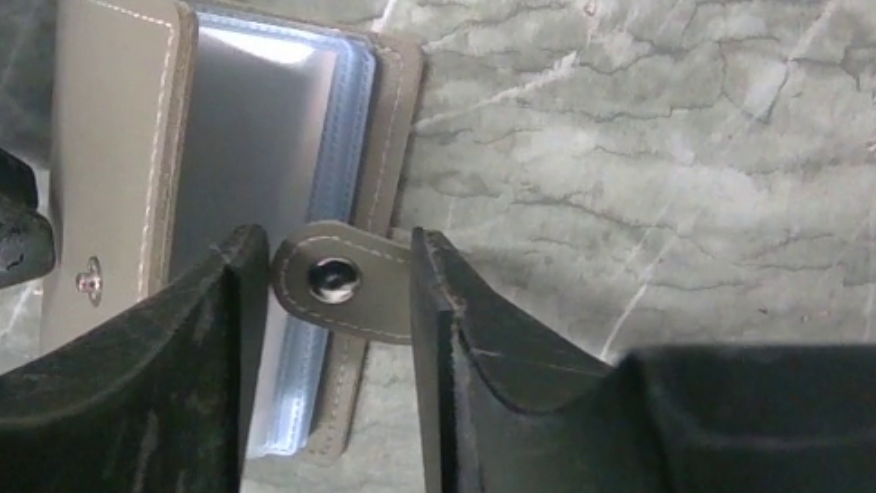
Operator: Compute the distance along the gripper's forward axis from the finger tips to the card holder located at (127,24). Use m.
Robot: 0.028 m.
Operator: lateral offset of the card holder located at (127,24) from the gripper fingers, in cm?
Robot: 3.8 cm to the left.
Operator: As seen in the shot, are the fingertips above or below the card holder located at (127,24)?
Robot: Below.
